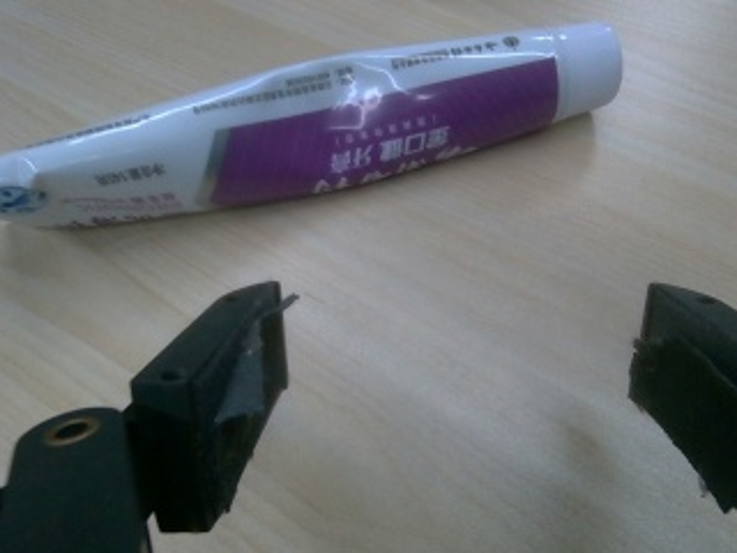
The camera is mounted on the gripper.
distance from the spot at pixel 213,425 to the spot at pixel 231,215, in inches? ~4.1in
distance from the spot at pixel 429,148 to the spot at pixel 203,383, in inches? ~4.3in
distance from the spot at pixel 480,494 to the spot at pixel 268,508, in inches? ~2.0in
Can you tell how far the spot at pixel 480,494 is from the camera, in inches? ~4.5in
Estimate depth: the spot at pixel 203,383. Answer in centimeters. ~6.7cm
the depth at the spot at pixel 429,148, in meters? ~0.153m
